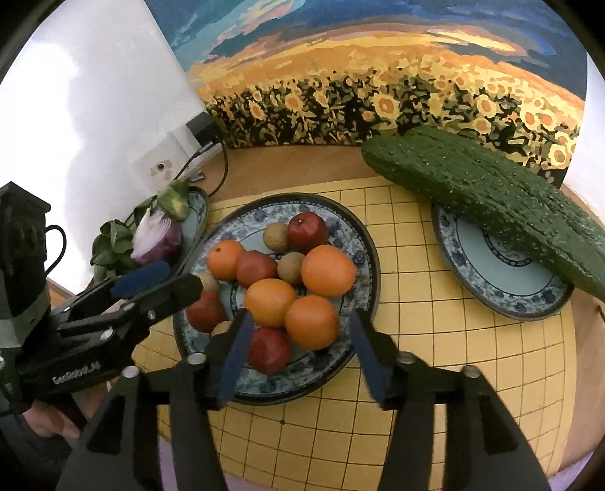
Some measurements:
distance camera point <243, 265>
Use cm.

16.6

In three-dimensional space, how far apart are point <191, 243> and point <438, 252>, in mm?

246

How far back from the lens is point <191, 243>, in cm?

24.1

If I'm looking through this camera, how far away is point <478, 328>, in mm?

116

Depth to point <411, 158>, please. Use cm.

14.4

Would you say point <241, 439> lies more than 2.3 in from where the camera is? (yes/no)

Yes

